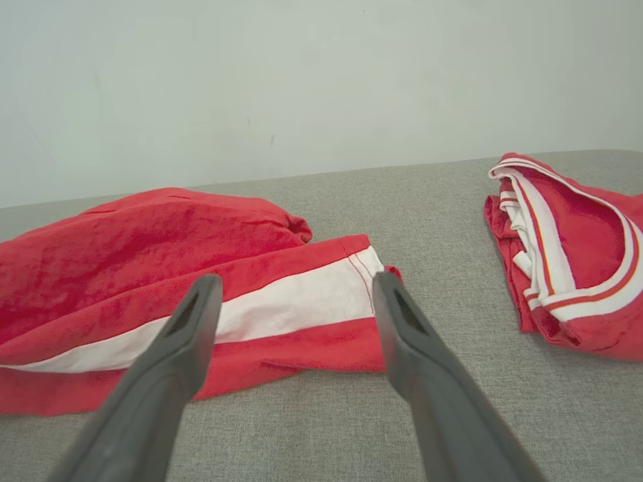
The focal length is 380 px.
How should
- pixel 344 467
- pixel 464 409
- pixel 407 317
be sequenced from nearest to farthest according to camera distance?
pixel 464 409, pixel 407 317, pixel 344 467

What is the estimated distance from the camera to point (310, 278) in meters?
0.238

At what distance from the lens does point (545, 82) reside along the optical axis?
59.1 centimetres

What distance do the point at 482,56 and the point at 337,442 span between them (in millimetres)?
588

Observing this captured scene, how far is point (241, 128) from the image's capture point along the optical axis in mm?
645

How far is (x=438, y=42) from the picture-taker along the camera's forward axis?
571 millimetres

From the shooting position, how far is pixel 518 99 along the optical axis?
1.980 ft

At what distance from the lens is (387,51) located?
1.900 ft

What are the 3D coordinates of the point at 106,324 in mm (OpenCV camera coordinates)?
(-126, 49, 211)

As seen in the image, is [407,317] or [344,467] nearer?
[407,317]

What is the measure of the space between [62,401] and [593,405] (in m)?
0.298

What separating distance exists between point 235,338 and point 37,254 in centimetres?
12.7

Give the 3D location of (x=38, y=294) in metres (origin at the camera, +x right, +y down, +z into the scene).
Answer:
(-0.169, 0.032, 0.213)

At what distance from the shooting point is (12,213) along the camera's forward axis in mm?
488

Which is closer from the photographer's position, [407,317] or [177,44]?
[407,317]

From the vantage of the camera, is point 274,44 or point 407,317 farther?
point 274,44

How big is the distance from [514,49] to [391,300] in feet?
2.019

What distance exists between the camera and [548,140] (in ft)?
2.072

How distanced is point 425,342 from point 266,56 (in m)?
0.599

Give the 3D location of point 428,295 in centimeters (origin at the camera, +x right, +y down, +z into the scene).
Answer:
(7.3, 3.8, 25.9)

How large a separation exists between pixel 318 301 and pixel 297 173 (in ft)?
1.566

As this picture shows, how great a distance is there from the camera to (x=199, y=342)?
0.281 ft

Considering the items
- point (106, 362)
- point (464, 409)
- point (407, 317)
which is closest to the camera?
point (464, 409)
